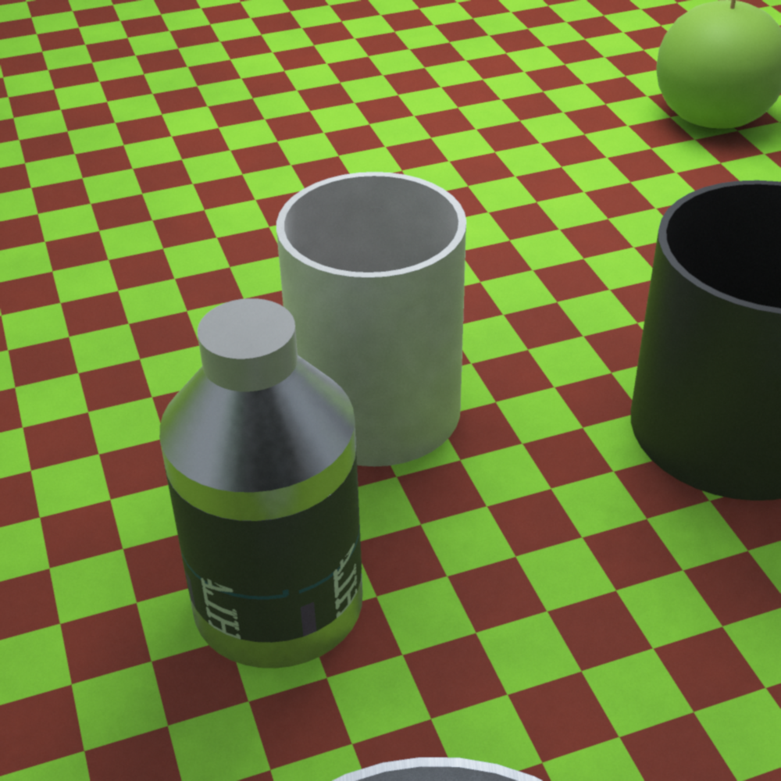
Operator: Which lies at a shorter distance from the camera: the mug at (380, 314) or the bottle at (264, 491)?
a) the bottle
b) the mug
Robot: a) the bottle
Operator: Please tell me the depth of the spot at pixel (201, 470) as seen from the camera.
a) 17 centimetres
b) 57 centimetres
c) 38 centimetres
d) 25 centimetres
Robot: c) 38 centimetres
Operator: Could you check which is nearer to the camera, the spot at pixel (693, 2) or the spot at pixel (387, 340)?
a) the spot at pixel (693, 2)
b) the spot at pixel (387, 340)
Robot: b) the spot at pixel (387, 340)
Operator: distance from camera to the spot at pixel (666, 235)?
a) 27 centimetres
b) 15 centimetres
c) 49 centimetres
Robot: c) 49 centimetres
